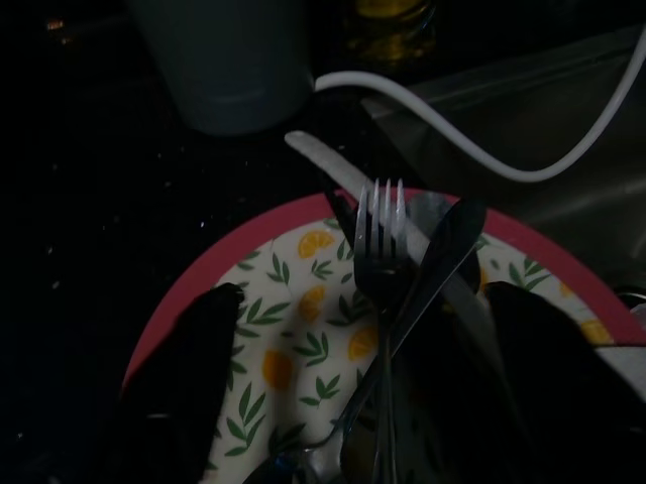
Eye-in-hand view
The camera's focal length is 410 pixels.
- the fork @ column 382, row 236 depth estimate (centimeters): 19.1
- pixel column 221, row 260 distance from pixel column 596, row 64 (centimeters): 40.4
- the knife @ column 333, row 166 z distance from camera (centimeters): 23.6
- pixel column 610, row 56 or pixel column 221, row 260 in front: pixel column 221, row 260
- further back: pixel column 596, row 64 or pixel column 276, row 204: pixel column 596, row 64
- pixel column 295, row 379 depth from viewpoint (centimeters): 18.0
